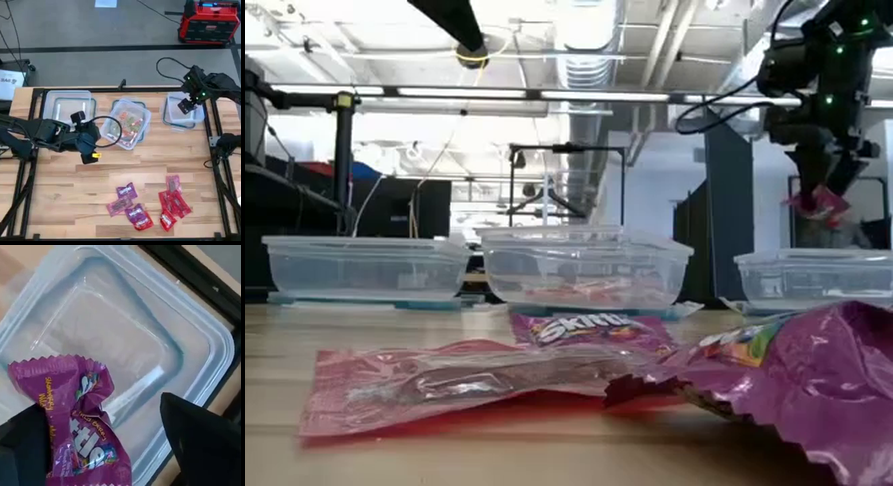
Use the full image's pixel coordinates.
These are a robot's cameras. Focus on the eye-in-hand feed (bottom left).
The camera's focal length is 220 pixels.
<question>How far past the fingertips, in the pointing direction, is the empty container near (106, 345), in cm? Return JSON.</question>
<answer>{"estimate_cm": 13.5}</answer>
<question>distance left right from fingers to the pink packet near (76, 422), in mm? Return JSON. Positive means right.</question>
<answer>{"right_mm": -17}</answer>
